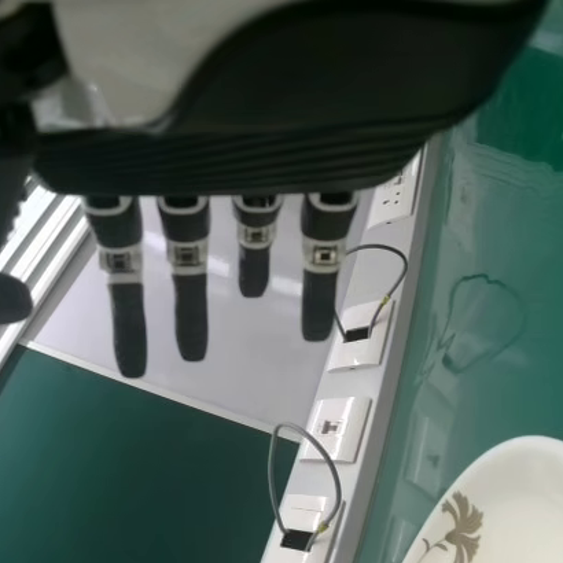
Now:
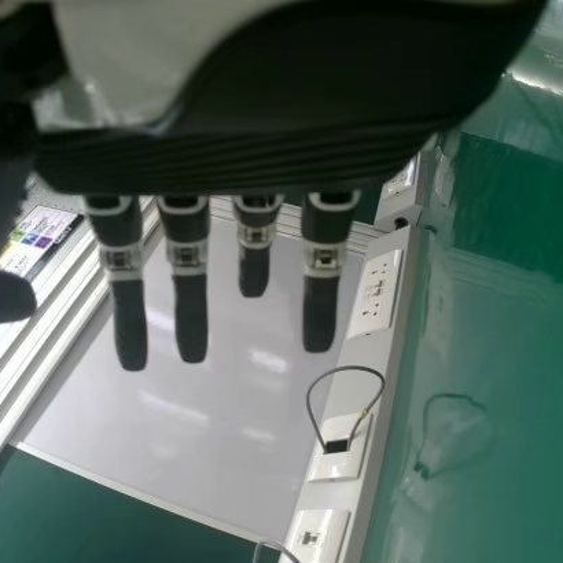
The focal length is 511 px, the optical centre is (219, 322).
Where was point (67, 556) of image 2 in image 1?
[80, 453]
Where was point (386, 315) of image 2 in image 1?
[408, 202]
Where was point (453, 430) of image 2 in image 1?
[484, 291]
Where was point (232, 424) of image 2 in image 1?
[248, 316]
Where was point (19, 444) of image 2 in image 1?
[30, 343]
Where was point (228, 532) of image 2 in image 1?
[245, 424]
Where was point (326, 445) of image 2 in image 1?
[346, 334]
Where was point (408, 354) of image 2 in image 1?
[431, 237]
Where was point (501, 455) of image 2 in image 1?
[543, 294]
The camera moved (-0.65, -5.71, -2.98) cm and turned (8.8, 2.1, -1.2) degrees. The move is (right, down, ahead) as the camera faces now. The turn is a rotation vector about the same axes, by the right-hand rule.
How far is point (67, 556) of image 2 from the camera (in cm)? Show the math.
Match in image 1: (80, 453)
Lens distortion: too large to triangulate
Depth: about 70.2 cm
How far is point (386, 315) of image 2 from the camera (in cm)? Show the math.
Match in image 1: (408, 202)
Lens distortion: too large to triangulate
Depth: about 90.0 cm
